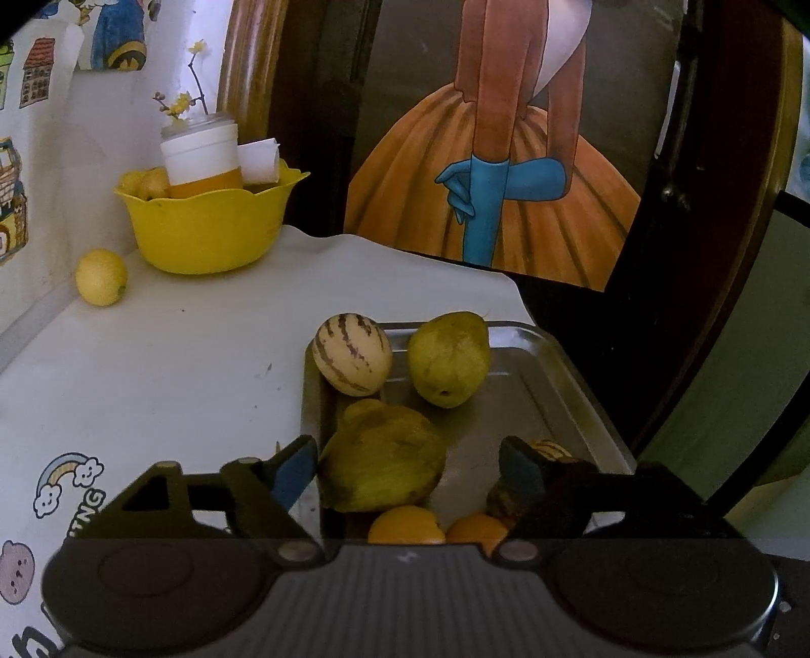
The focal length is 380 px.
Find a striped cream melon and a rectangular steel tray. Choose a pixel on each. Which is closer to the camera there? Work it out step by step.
Striped cream melon: pixel (351, 353), depth ≈ 22.7 cm
Rectangular steel tray: pixel (546, 384), depth ≈ 28.4 cm
Compare the depths: 22.7 < 28.4
Answer: striped cream melon
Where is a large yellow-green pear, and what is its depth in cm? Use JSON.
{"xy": [382, 463], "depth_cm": 15.1}
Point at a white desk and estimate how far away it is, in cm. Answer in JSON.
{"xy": [177, 364], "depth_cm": 24.1}
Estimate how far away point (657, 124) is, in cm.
54.9
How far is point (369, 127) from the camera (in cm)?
58.8
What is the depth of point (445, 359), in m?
0.23
